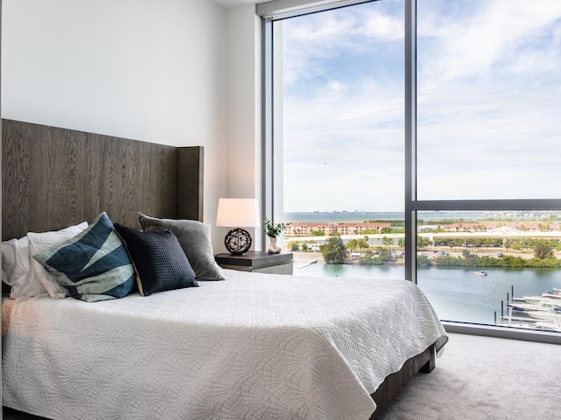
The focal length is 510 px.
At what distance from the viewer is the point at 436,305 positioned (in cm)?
415

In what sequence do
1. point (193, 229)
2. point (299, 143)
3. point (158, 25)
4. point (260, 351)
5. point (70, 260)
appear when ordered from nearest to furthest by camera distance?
point (260, 351)
point (70, 260)
point (193, 229)
point (158, 25)
point (299, 143)

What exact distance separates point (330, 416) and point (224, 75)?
3.66 metres

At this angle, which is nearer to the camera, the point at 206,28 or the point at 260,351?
the point at 260,351

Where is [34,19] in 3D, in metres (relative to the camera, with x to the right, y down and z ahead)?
(-1.42, -1.10, 2.93)

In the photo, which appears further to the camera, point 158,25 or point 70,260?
point 158,25

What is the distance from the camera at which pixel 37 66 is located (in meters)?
2.96

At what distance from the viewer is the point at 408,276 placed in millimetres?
4186

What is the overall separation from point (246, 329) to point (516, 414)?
1.49m

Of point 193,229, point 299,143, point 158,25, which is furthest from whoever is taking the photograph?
point 299,143

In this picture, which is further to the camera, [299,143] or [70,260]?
[299,143]

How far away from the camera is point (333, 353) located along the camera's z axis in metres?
1.78

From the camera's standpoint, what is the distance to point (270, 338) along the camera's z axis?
1.80 metres

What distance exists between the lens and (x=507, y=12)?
3911mm

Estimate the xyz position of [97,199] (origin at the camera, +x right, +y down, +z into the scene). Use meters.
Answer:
(-1.16, -0.06, 3.22)

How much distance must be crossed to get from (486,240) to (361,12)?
2.20 metres

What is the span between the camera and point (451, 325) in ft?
13.3

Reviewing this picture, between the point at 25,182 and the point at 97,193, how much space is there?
513mm

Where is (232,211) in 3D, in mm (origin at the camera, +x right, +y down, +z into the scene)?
(-382, 11, 4075)

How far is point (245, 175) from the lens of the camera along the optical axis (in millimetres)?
4669

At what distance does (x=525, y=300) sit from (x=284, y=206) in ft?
7.17

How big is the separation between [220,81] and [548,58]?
106 inches

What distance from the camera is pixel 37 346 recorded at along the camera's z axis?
221 centimetres
